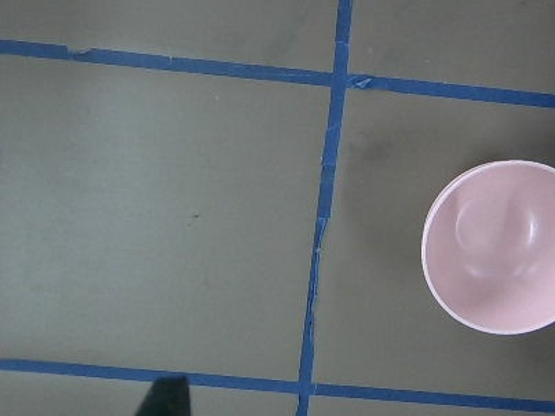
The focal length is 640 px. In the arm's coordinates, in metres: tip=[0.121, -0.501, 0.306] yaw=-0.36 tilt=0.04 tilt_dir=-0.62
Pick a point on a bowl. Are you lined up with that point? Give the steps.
Bowl: at (512, 237)
Spot straight below the gripper: (337, 189)
Gap right in the picture ≈ 0.129 m
Gap up in the picture ≈ -0.040 m
Picture right, in the arm's axes = (cos(yaw), sin(yaw)) = (cos(-0.36), sin(-0.36)) = (0.936, -0.352)
Picture up, in the arm's axes = (-sin(yaw), cos(yaw)) = (0.352, 0.936)
Move = gap right × picture right + gap up × picture up = 0.129 × (0.936, -0.352) + (-0.040) × (0.352, 0.936) = (0.107, -0.083) m
New position = tip + move = (0.121, -0.501) + (0.107, -0.083) = (0.228, -0.584) m
Length of the move = √(0.107² + (-0.083)²) = 0.135 m
Lined up (within 0.02 m)? 0.135 ≥ 0.02, so no
